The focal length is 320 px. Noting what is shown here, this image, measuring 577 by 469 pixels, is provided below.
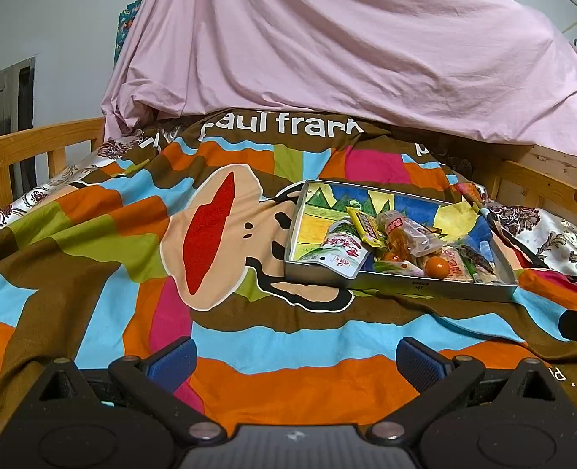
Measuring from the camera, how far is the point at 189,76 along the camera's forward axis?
0.833m

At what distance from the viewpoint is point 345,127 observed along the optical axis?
682 mm

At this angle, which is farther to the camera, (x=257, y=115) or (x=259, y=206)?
(x=257, y=115)

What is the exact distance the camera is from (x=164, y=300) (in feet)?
0.963

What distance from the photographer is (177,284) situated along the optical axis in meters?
0.339

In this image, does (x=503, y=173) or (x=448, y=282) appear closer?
(x=448, y=282)

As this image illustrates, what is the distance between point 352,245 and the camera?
435mm

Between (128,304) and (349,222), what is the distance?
0.352 meters

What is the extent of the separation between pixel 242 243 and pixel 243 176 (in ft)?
0.551

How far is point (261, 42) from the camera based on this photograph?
2.573 ft

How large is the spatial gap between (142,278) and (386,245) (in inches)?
13.74

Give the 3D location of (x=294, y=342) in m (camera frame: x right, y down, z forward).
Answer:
(0.006, 0.108, 0.302)

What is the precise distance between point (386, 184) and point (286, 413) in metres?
0.516

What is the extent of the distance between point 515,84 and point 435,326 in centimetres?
72.4

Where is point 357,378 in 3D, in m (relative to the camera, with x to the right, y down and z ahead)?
(0.060, 0.125, 0.248)

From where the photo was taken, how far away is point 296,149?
0.648 meters

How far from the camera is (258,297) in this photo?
14.65 inches

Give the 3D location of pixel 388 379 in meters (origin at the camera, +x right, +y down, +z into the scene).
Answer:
(0.090, 0.128, 0.248)

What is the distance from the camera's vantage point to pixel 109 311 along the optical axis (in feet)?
0.883

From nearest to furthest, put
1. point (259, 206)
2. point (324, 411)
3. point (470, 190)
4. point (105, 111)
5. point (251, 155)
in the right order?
1. point (324, 411)
2. point (259, 206)
3. point (251, 155)
4. point (470, 190)
5. point (105, 111)

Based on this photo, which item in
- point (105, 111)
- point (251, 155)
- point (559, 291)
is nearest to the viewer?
point (559, 291)

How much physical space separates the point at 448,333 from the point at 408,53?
686mm

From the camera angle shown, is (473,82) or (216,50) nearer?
(473,82)
